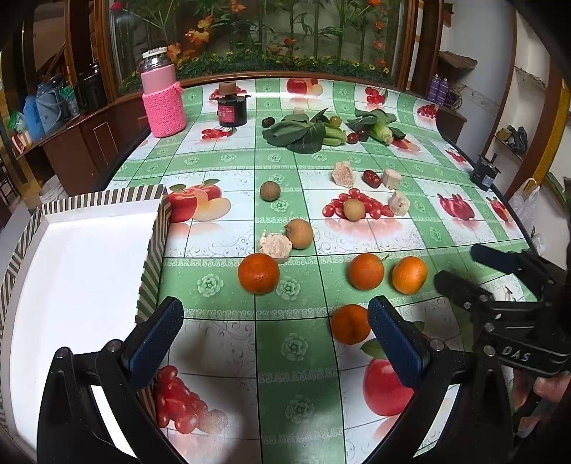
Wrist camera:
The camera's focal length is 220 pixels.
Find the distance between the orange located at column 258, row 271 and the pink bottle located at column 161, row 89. Roughly 37.5 centimeters in a straight line.
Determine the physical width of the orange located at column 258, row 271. Looks like 3.2 centimeters.
